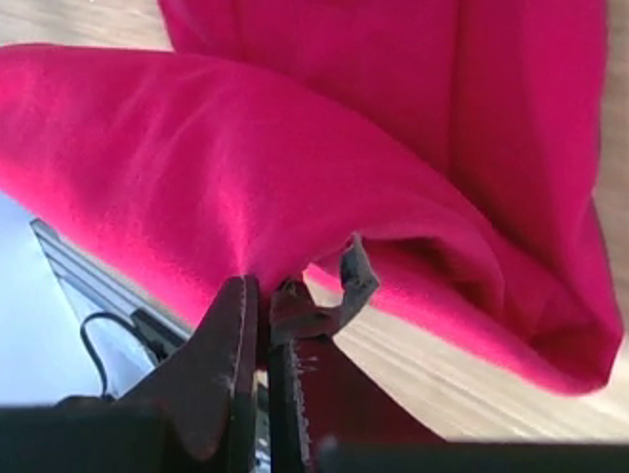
Estimate how far from the lens pixel x=63, y=109 is. [cm] Number only.
20.9
Measure the straight-line distance from pixel x=14, y=287 to pixel x=233, y=105. [cm] Number only.
72.4
Pixel x=14, y=287 or pixel x=244, y=105, which one's closer?
pixel x=244, y=105
